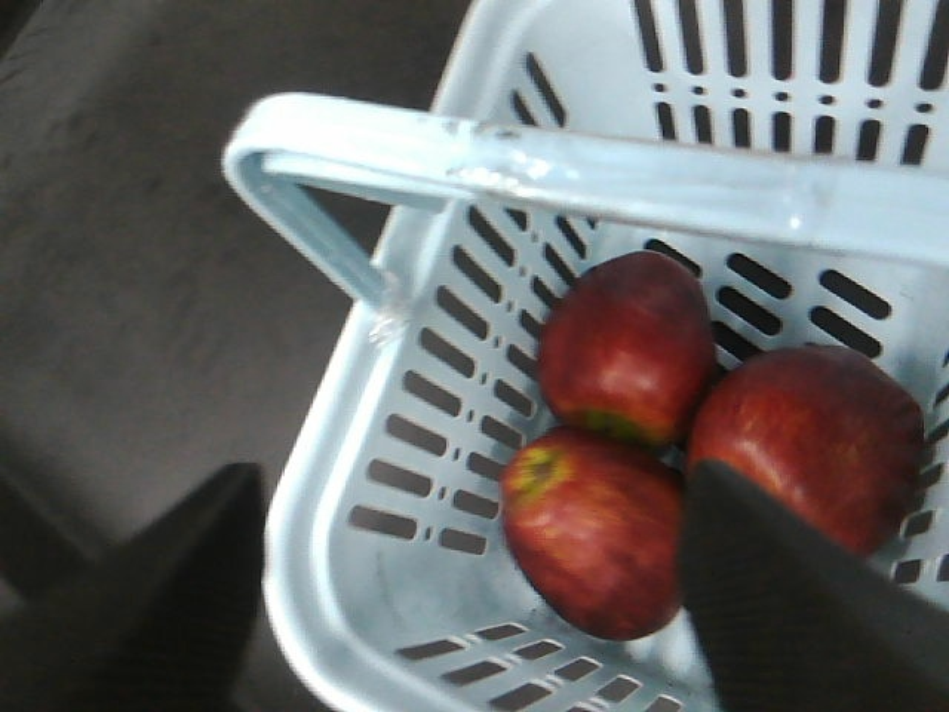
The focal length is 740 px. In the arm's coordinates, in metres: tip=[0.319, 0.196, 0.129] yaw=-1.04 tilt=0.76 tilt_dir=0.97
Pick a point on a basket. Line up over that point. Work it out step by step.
Basket: at (749, 186)
Going straight down, the gripper lands at: (620, 548)
Error right in the picture ≈ 0.048 m
Error up in the picture ≈ 0.047 m
Picture right, in the arm's axes = (cos(yaw), sin(yaw)) = (cos(-1.04), sin(-1.04)) = (0.506, -0.862)
Picture up, in the arm's axes = (-sin(yaw), cos(yaw)) = (0.862, 0.506)
Move = error right * picture right + error up * picture up = 0.048 * (0.506, -0.862) + 0.047 * (0.862, 0.506) = (0.065, -0.018) m
New position = tip + move = (0.319, 0.196) + (0.065, -0.018) = (0.384, 0.178) m
Distance to move = sqrt(0.065^2 + (-0.018)^2) = 0.067 m
Lined up to begin with (within 0.02 m)? 0.067 >= 0.02, so no
